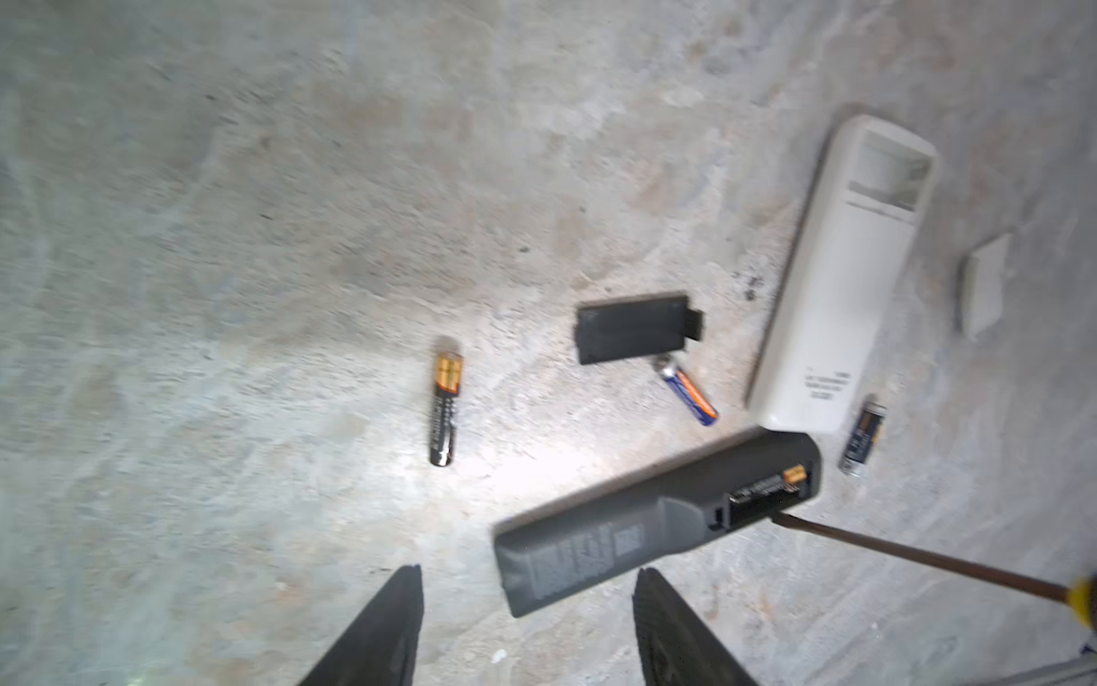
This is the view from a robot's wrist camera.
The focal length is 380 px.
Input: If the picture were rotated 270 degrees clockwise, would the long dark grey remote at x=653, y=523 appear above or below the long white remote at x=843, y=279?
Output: below
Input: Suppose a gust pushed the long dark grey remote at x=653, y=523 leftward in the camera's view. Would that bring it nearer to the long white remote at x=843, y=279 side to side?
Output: no
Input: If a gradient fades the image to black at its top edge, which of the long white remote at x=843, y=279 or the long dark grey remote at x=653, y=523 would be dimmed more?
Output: the long white remote
